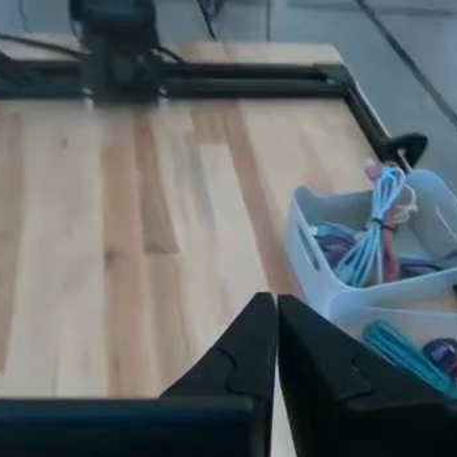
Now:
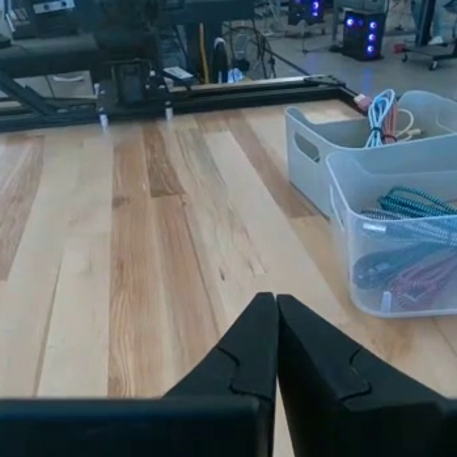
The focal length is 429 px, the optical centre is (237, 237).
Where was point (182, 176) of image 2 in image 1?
[176, 220]
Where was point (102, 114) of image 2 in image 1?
[88, 98]
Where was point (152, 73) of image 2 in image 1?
[149, 52]
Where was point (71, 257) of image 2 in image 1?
[67, 344]
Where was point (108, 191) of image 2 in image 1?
[98, 238]
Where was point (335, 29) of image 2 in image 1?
out of view
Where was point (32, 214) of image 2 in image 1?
[20, 266]
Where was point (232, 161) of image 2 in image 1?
[227, 202]
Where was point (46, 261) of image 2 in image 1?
[42, 347]
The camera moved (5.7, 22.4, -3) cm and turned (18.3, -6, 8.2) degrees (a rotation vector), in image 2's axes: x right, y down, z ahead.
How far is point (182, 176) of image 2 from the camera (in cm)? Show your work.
Match in image 1: (176, 220)
Lens distortion: small
Without the rotation = (176, 220) rotated by (-18.3, 6, -8.2) degrees = (228, 365)
Disparity in y = 365 − 176 = 189 px
Pixels from centre = 365 − 237 = 128 px
Depth = (focal length × move down − pixels from centre × move ahead) / disparity = (429 × 22.4 − 128 × (-3)) / 189 = (9609.6 − (-384)) / 189 = 9993.6 / 189 = 52.9 cm
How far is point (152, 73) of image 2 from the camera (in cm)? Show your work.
Match in image 1: (149, 52)
Lens distortion: small
Without the rotation = (149, 52) rotated by (-18.3, 6, -8.2) degrees = (186, 210)
Disparity in y = 210 − 73 = 137 px
Pixels from centre = 210 − 237 = -27 px
Depth = (focal length × move down − pixels from centre × move ahead) / disparity = (429 × 22.4 − (-27) × (-3)) / 137 = (9609.6 − 81) / 137 = 9528.6 / 137 = 69.6 cm
